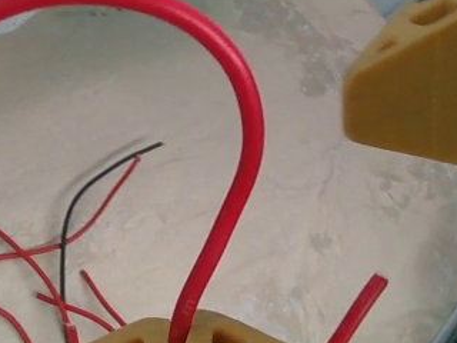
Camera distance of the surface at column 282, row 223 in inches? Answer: 17.8 inches.
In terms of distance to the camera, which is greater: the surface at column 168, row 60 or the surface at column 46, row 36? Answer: The surface at column 168, row 60.
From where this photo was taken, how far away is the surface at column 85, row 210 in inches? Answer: 14.1 inches.
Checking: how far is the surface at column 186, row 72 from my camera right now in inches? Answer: 18.2 inches.
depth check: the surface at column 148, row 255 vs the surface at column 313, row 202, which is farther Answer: The surface at column 313, row 202.
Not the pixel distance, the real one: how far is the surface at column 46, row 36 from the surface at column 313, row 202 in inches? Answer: 10.1 inches.
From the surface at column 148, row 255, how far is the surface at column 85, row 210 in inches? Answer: 2.1 inches.
